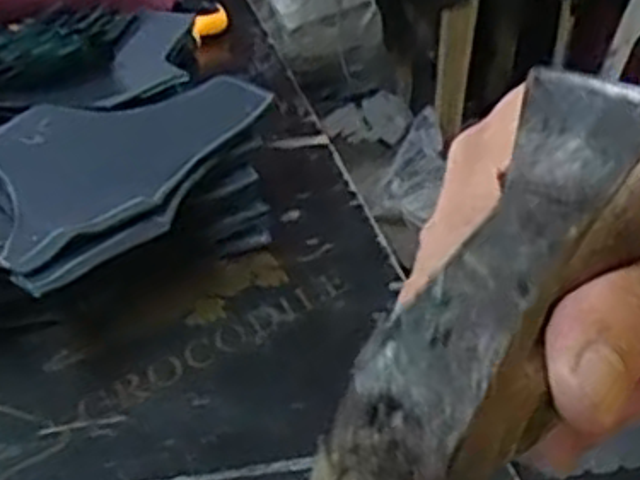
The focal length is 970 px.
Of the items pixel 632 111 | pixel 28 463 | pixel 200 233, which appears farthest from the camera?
pixel 200 233

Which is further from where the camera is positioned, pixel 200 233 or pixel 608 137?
pixel 200 233

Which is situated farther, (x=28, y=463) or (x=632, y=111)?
(x=28, y=463)

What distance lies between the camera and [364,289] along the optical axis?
1.268 feet

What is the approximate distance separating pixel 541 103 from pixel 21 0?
0.478m

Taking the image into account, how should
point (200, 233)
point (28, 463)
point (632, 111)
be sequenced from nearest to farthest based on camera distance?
point (632, 111)
point (28, 463)
point (200, 233)

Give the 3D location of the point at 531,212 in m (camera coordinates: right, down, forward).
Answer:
(0.033, -0.004, 0.153)

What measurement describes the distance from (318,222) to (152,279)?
0.083m

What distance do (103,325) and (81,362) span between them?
0.022m

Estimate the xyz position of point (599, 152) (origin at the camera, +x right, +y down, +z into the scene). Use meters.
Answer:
(0.043, -0.013, 0.154)

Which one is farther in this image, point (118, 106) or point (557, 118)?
point (118, 106)

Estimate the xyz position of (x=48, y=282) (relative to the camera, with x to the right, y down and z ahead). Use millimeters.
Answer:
(-93, 15, 332)

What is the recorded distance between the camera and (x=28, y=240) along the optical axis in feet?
1.125

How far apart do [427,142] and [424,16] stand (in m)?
0.227

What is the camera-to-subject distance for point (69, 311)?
36.9 cm

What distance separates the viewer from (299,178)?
46.4 centimetres

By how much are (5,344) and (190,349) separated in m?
0.068

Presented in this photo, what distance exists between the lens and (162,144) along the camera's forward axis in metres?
0.403

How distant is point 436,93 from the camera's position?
1.944 meters

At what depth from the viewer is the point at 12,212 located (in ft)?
1.200

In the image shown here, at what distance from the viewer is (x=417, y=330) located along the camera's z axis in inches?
5.52

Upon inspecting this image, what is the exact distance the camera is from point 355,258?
40.8 cm
